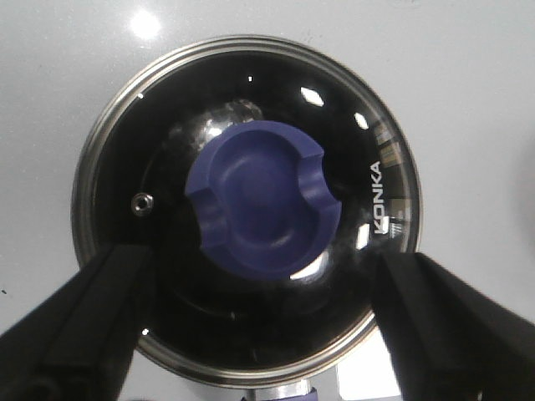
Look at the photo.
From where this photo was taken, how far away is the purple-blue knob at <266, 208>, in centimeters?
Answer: The distance from the camera to the purple-blue knob at <266, 208> is 16.1 centimeters.
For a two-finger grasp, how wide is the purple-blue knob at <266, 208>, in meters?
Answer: The span of the purple-blue knob at <266, 208> from edge to edge is 0.051 meters.
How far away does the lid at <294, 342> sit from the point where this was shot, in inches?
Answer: The range from the camera to the lid at <294, 342> is 7.8 inches.
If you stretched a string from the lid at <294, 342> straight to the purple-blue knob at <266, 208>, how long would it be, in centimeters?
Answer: From the lid at <294, 342> to the purple-blue knob at <266, 208> it is 7.7 centimeters.
